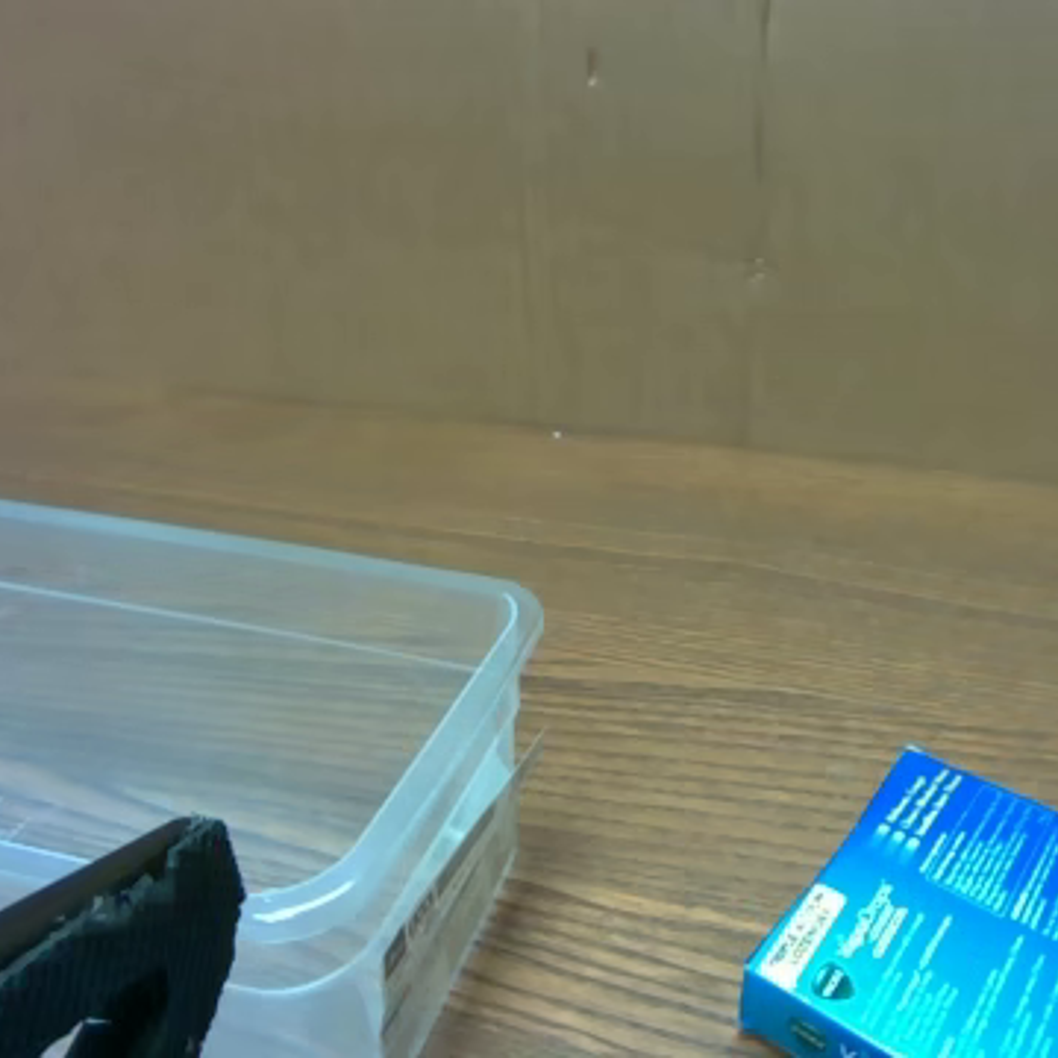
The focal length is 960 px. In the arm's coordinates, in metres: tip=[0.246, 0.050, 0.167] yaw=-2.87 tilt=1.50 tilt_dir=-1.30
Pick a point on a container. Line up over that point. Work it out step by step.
Container: at (421, 853)
Where the gripper would land: below the picture
Offset right in the picture ~ -0.060 m
Offset up in the picture ~ 0.098 m
Picture right, in the arm's axes = (cos(yaw), sin(yaw)) = (cos(-2.87), sin(-2.87)) = (-0.963, -0.268)
Picture up, in the arm's axes = (-sin(yaw), cos(yaw)) = (0.268, -0.963)
Move = offset right * picture right + offset up * picture up = -0.060 * (-0.963, -0.268) + 0.098 * (0.268, -0.963) = (0.084, -0.078) m
Goal = tip + move = (0.246, 0.050) + (0.084, -0.078) = (0.330, -0.028) m
Distance to move = sqrt(0.084**2 + (-0.078)**2) = 0.115 m
Lined up before the move (within 0.02 m)? 0.115 >= 0.02, so no
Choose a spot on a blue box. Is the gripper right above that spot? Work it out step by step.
Blue box: at (953, 906)
Where the gripper would land: below the picture
Offset right in the picture ~ 0.083 m
Offset up in the picture ~ 0.124 m
Picture right, in the arm's axes = (cos(yaw), sin(yaw)) = (cos(-2.87), sin(-2.87)) = (-0.963, -0.268)
Picture up, in the arm's axes = (-sin(yaw), cos(yaw)) = (0.268, -0.963)
Move = offset right * picture right + offset up * picture up = 0.083 * (-0.963, -0.268) + 0.124 * (0.268, -0.963) = (-0.047, -0.142) m
Goal = tip + move = (0.246, 0.050) + (-0.047, -0.142) = (0.199, -0.092) m
Distance to move = sqrt((-0.047)**2 + (-0.142)**2) = 0.150 m
Lined up (within 0.02 m)? 0.150 >= 0.02, so no
